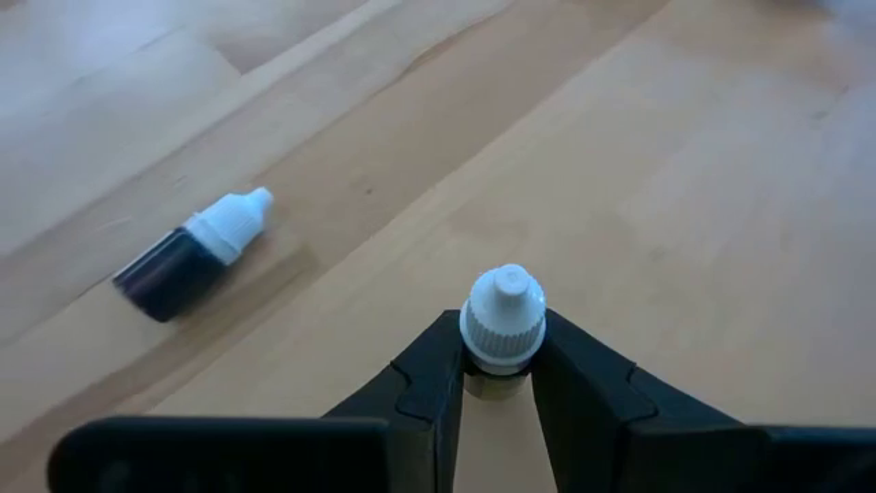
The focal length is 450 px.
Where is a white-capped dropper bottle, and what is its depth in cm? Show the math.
Pixel: (503, 318)
Endpoints: (460, 331), (544, 331)
Apparent size = 544 - 460 = 84 px
Real size ≈ 1.7 cm
Depth = focal length · real size / apparent size = 450 · 1.7 / 84 = 9.1 cm
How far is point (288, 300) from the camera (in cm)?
13.5
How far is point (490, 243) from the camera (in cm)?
14.2
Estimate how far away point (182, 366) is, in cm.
12.7
